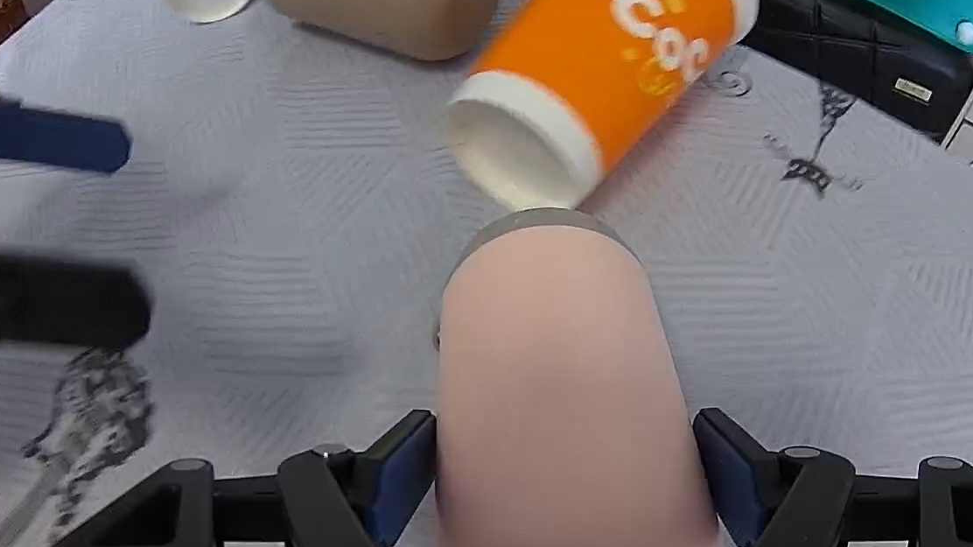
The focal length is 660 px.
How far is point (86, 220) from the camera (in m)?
0.235
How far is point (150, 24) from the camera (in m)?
0.311
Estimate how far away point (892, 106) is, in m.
0.703
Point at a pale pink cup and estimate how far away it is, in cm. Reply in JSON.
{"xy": [563, 394], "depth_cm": 12.2}
